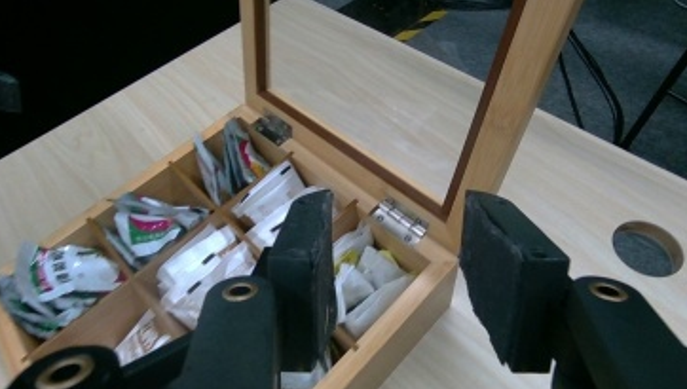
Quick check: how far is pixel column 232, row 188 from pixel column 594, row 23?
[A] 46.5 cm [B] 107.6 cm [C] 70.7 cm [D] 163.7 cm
[D] 163.7 cm
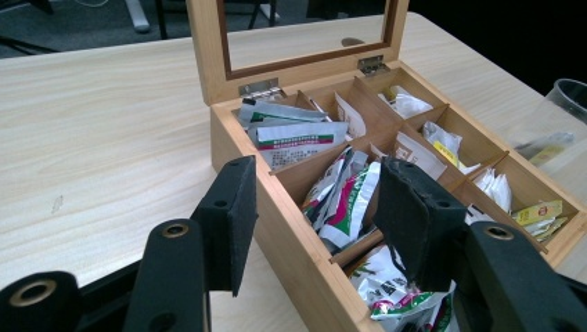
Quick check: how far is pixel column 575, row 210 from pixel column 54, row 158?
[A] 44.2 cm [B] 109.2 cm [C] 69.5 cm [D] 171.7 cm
[A] 44.2 cm
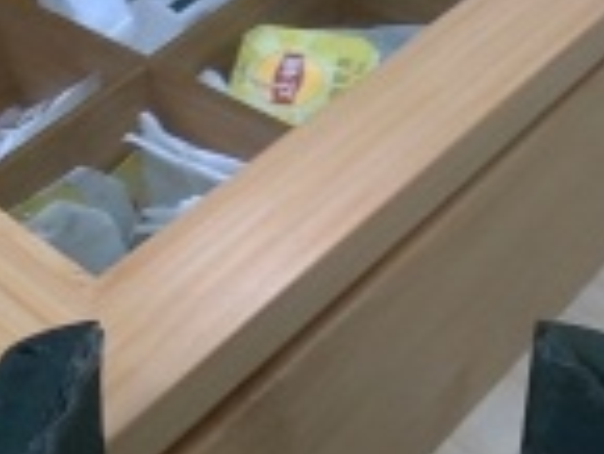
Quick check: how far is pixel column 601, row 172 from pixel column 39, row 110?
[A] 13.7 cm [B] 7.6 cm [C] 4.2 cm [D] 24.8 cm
[A] 13.7 cm
